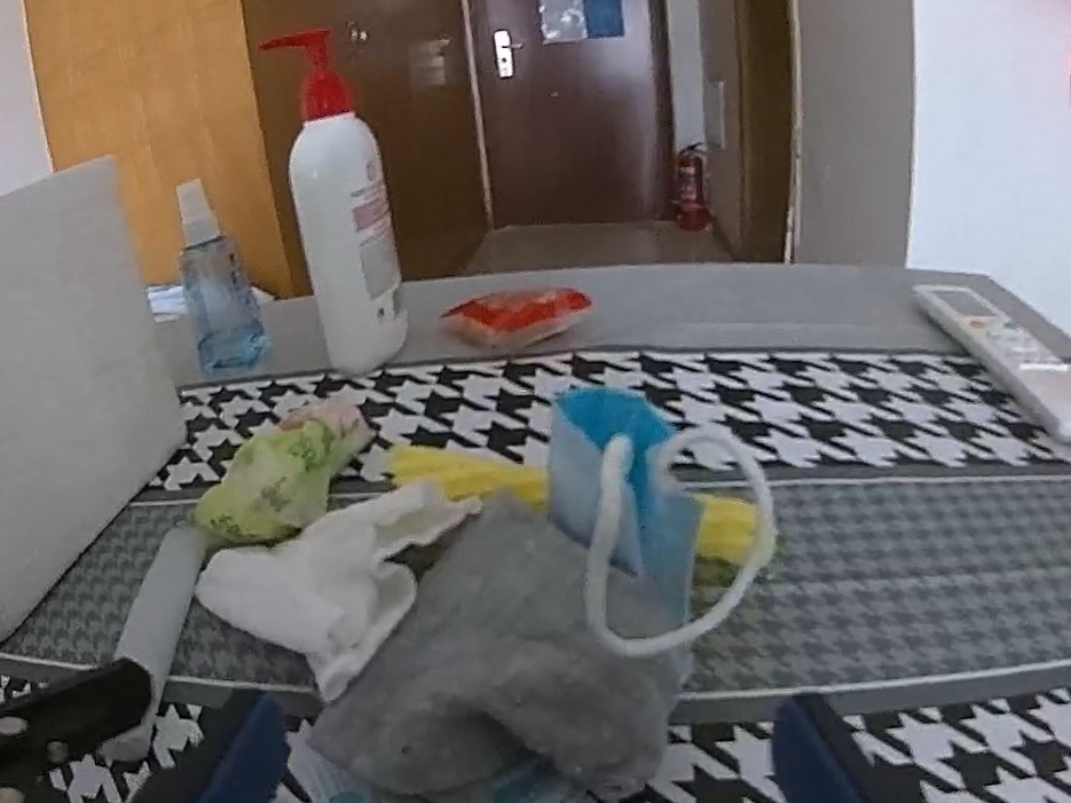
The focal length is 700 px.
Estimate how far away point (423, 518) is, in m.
0.168
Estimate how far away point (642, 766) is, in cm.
15.2
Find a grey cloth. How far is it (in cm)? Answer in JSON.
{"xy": [490, 676], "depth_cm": 14.7}
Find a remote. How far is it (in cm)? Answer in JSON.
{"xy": [1070, 407], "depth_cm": 26.1}
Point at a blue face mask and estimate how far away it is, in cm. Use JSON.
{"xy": [617, 500], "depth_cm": 12.9}
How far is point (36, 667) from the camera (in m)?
0.217
